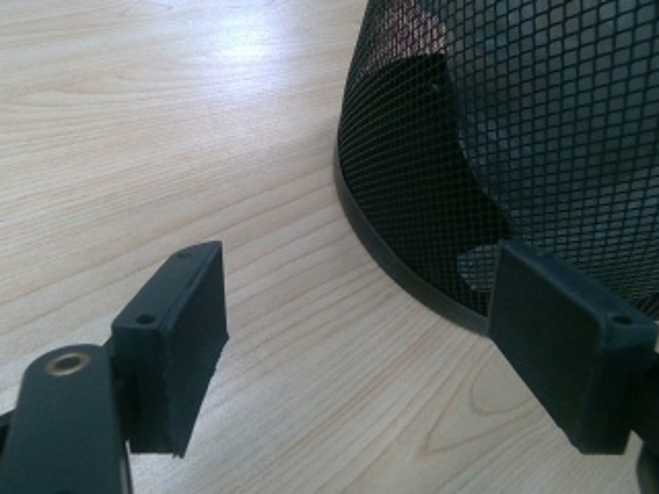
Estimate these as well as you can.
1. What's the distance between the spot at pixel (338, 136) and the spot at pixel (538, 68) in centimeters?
approximately 11.0 cm
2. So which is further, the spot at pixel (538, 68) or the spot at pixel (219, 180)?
the spot at pixel (219, 180)
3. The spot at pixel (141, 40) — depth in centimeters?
approximately 25.5 cm
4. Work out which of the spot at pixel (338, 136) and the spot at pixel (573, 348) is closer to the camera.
the spot at pixel (573, 348)
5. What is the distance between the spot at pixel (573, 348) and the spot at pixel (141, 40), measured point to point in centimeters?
approximately 27.2 cm
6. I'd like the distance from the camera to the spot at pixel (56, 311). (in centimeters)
approximately 16.5 cm
